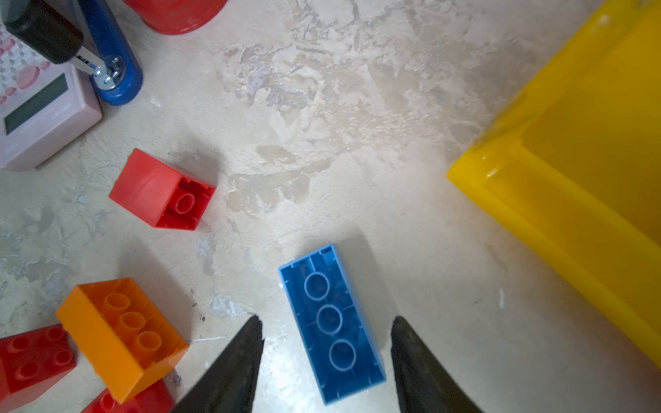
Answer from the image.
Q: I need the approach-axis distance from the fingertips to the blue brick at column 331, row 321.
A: about 2.3 centimetres
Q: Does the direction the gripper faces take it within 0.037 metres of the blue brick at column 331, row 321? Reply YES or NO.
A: YES
